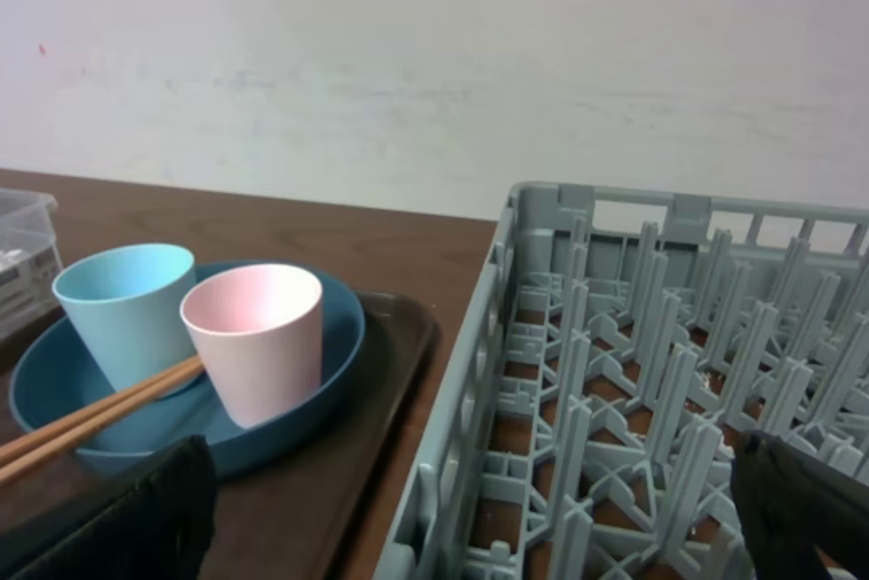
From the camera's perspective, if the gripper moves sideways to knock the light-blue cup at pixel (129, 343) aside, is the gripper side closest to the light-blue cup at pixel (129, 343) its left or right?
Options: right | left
left
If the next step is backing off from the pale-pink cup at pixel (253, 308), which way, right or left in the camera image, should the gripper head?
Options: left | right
right
